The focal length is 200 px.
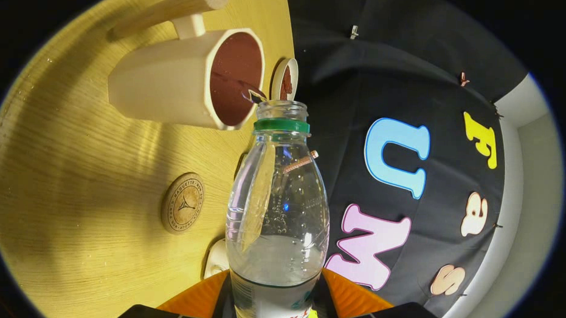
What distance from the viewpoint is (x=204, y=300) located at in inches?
2.96

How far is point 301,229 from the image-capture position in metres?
0.089

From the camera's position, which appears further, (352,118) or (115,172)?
(352,118)

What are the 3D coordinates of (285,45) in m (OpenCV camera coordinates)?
(0.011, -0.391, 0.499)

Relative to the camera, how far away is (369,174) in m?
0.663

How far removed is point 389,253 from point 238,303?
0.713 meters

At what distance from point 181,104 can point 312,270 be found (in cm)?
12.2

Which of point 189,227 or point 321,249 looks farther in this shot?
point 189,227

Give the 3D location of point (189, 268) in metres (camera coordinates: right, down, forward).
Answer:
(-0.152, 0.199, 0.250)

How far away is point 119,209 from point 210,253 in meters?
0.225

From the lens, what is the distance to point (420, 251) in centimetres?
57.4

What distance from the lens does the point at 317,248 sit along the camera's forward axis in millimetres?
93

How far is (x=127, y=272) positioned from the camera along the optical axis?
0.126 m

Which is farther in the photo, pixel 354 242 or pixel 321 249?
pixel 354 242

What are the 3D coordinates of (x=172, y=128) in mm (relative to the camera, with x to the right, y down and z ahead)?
(-119, -43, 192)

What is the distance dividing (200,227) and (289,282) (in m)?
0.239

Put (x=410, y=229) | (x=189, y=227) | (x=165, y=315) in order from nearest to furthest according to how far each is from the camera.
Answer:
(x=165, y=315) → (x=189, y=227) → (x=410, y=229)

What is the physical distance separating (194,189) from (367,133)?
652 mm

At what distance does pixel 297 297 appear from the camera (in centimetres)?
8.6

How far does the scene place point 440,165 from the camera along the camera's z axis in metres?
0.653

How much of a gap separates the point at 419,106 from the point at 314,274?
3.091 feet

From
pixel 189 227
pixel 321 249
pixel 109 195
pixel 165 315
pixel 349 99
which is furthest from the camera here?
pixel 349 99

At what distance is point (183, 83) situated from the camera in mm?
77
